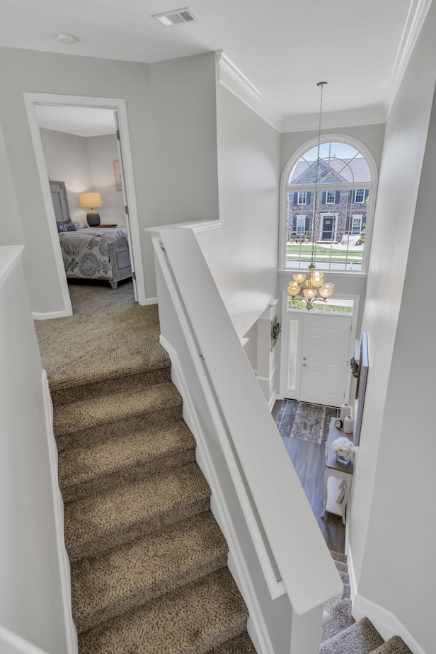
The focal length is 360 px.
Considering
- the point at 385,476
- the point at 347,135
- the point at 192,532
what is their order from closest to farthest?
the point at 192,532
the point at 385,476
the point at 347,135

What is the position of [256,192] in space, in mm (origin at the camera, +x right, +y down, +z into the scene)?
(514, -1786, 4796)

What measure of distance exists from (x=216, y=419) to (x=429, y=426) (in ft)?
4.38

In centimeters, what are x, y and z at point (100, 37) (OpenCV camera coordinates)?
(-89, -219, 271)

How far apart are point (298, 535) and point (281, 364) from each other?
19.6ft

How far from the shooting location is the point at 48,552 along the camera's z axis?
144 cm

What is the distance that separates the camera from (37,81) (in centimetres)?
299

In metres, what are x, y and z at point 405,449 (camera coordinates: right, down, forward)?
(1.13, 0.74, 2.17)

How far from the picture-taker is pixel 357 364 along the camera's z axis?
15.8 feet

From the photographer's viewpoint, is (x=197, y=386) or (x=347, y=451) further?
(x=347, y=451)

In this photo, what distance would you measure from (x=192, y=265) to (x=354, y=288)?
5.01m

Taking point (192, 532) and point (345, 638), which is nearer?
point (192, 532)

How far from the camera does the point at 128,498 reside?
1.95 metres

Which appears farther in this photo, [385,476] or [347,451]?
[347,451]

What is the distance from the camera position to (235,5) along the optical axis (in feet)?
7.55

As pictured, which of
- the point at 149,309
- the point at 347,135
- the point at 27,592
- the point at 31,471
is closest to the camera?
the point at 27,592

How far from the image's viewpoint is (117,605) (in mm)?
1624

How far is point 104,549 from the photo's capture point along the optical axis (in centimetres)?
181

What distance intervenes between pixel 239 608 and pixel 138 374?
4.62ft

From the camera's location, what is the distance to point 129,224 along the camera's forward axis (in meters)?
3.71

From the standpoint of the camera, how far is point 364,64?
3.38 m

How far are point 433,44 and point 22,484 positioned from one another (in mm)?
2640

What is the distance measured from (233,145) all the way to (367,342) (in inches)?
97.6
